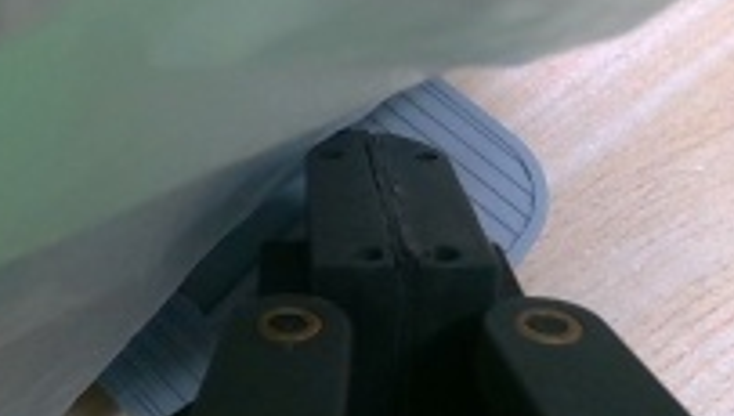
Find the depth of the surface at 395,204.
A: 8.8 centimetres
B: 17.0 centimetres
A: 8.8 centimetres
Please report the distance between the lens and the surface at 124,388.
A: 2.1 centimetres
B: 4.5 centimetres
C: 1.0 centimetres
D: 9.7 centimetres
D: 9.7 centimetres
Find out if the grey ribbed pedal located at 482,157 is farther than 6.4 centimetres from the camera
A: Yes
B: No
A: Yes
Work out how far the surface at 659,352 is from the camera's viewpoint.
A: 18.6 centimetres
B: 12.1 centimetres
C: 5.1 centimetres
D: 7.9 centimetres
B: 12.1 centimetres
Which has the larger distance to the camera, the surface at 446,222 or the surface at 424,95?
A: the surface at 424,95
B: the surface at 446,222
A: the surface at 424,95
